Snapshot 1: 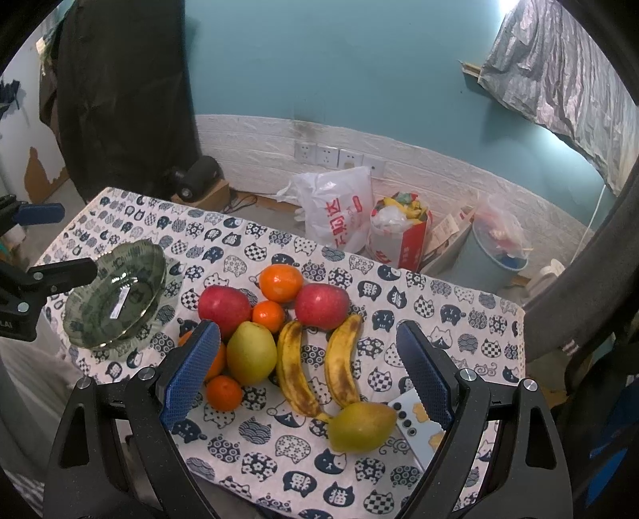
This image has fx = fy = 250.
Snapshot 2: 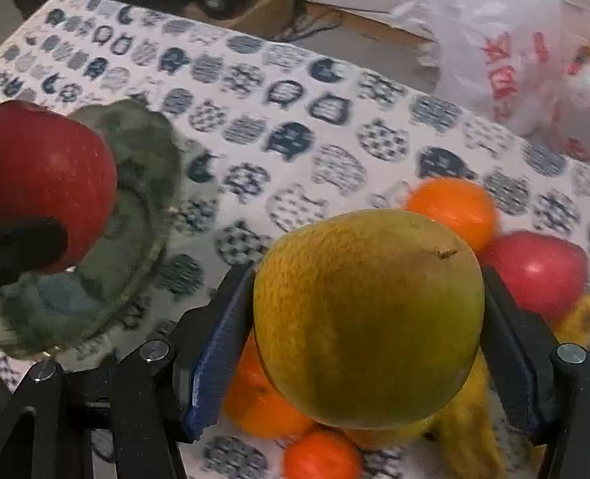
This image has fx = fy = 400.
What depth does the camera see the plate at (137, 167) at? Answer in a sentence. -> Judging by eye, the plate at (137, 167) is 358 millimetres from the camera.
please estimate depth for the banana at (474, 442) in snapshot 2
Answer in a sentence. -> Looking through the camera, the banana at (474, 442) in snapshot 2 is about 203 millimetres away.
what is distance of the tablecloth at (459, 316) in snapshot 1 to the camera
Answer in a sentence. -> Along the camera's viewing axis, the tablecloth at (459, 316) in snapshot 1 is 347 millimetres out.
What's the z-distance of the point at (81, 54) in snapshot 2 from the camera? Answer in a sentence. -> Seen from the camera, the point at (81, 54) in snapshot 2 lies at a depth of 452 millimetres.
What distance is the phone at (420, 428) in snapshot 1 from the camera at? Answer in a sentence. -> The depth at the phone at (420, 428) in snapshot 1 is 246 millimetres.
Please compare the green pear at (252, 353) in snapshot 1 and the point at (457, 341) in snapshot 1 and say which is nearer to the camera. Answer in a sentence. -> Measured from the camera, the closer of the green pear at (252, 353) in snapshot 1 and the point at (457, 341) in snapshot 1 is the green pear at (252, 353) in snapshot 1.
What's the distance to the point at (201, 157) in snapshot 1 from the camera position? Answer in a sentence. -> From where the picture was taken, the point at (201, 157) in snapshot 1 is about 1002 millimetres away.
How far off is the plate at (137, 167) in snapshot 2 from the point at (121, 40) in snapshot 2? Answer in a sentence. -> The Euclidean distance from the point at (121, 40) in snapshot 2 to the plate at (137, 167) in snapshot 2 measures 210 millimetres.
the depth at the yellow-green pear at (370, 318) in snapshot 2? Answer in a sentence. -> Looking through the camera, the yellow-green pear at (370, 318) in snapshot 2 is about 89 millimetres away.
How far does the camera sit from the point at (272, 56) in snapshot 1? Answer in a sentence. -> The point at (272, 56) in snapshot 1 sits 617 millimetres from the camera.
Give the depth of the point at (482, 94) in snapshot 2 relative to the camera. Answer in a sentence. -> The camera sees the point at (482, 94) in snapshot 2 at a depth of 607 millimetres.
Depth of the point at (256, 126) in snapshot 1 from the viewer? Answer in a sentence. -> The point at (256, 126) in snapshot 1 has a depth from the camera of 848 millimetres.
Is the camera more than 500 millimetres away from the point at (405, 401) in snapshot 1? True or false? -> false
